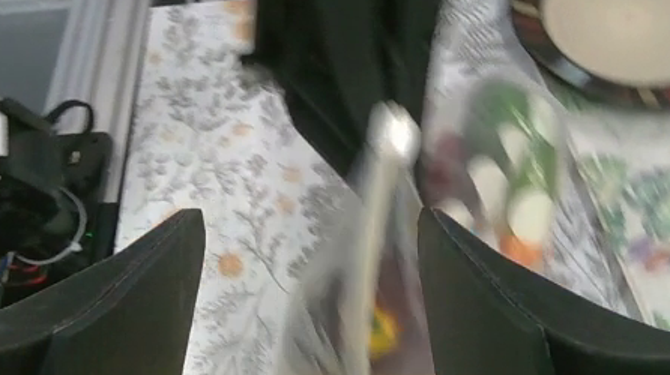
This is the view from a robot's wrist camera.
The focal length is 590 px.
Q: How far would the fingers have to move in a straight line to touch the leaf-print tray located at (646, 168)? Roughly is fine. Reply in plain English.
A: Around 0.43 metres, I'd say.
